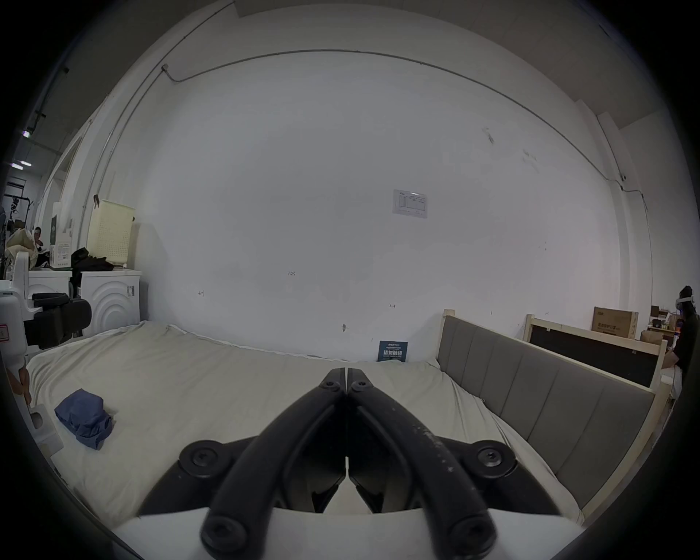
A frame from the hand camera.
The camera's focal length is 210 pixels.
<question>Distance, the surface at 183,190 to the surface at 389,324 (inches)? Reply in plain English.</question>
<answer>Taking depth into account, the surface at 183,190 and the surface at 389,324 are 69.9 inches apart.</answer>
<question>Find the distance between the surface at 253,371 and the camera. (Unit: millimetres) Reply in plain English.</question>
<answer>The camera is separated from the surface at 253,371 by 810 millimetres.</answer>
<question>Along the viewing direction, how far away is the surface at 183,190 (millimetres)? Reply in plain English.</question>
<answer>The estimated depth of the surface at 183,190 from the camera is 1144 millimetres.</answer>
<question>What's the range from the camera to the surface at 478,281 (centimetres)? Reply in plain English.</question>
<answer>Along the camera's viewing axis, the surface at 478,281 is 122.0 centimetres out.</answer>
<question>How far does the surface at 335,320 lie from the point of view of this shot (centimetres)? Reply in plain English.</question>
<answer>Relative to the camera, the surface at 335,320 sits at a depth of 119.4 centimetres.</answer>
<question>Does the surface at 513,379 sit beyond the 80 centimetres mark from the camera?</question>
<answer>No</answer>
